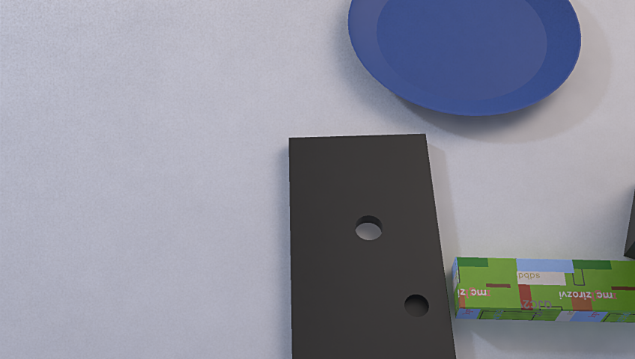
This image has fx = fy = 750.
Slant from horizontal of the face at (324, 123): 0°
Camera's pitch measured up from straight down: 32°
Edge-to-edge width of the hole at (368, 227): 0.7 inches
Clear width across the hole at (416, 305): 0.6 inches
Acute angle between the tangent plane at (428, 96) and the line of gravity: 68°
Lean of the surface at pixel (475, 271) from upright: 90°
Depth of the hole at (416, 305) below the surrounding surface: 0.3 inches
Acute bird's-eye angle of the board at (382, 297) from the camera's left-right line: 88°
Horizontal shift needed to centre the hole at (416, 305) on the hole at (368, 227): 2.4 inches
